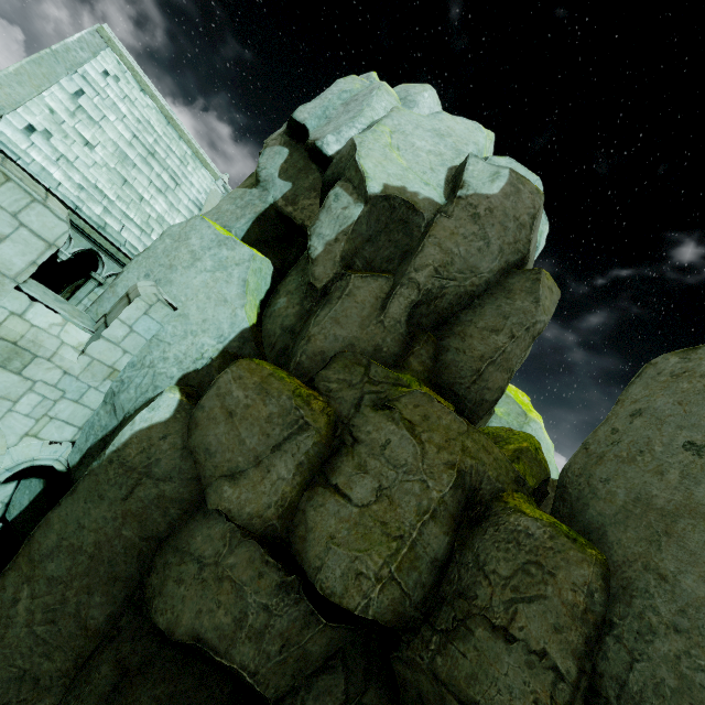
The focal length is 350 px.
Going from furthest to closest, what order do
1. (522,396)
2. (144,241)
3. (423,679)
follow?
(522,396) > (144,241) > (423,679)

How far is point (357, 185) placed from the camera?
6.84 meters

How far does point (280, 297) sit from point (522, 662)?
606cm

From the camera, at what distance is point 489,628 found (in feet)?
11.2

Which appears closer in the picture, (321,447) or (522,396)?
(321,447)

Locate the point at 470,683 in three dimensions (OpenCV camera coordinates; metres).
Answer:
(1.09, 3.06, 3.26)

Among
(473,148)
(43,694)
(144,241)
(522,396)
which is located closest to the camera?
(43,694)

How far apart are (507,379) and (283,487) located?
426 centimetres

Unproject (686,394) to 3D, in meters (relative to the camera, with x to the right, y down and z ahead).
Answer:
(3.52, 0.45, 3.71)

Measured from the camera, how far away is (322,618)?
3.76 m

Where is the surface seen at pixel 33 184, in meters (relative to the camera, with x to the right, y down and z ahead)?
(-4.03, -2.12, 4.45)

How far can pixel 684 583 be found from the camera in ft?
9.05

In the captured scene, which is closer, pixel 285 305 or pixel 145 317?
pixel 145 317

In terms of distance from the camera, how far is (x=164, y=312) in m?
5.75

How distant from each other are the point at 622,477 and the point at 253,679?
4.32 metres

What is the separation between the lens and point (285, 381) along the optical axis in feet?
17.6

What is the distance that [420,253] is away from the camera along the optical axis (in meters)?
6.49

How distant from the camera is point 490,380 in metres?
6.15

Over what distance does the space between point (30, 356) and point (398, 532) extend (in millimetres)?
5225

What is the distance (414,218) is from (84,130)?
1089 centimetres

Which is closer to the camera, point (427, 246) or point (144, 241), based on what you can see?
point (427, 246)

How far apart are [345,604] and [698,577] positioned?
2912mm

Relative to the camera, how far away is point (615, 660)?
2838 mm
